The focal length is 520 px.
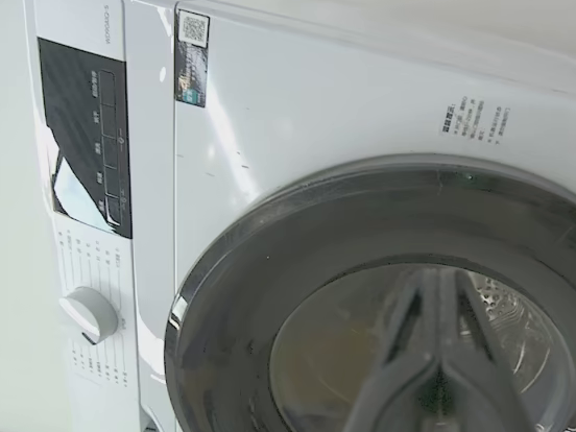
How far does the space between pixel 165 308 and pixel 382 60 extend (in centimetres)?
31.3

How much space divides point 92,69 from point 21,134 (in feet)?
3.064

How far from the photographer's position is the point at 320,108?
1.334ft

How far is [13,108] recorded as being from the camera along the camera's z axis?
1279 millimetres

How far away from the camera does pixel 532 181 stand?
13.68 inches

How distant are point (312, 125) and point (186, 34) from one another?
0.109 m

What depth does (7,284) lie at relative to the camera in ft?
4.966

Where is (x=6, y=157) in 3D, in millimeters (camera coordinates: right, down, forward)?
(-604, -124, 1342)

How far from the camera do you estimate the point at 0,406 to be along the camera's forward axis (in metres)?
1.741

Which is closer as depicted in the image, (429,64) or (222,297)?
(429,64)

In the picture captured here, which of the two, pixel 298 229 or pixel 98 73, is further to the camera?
pixel 98 73

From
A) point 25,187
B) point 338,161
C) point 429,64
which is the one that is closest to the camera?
point 429,64

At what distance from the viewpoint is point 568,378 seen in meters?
0.449

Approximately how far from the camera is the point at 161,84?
44.2 centimetres

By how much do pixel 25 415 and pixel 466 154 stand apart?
1.744 meters

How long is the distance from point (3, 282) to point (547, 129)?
147.8cm

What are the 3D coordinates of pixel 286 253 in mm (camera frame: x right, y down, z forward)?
(-1, 30, 429)

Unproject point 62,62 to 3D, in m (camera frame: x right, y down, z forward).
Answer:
(-0.170, -0.118, 0.468)

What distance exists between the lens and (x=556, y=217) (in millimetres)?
344

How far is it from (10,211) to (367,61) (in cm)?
123.6

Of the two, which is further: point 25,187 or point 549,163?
point 25,187

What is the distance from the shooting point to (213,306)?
1.549 feet

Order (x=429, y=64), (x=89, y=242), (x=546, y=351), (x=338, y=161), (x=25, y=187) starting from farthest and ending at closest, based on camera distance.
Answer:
(x=25, y=187) → (x=89, y=242) → (x=546, y=351) → (x=338, y=161) → (x=429, y=64)
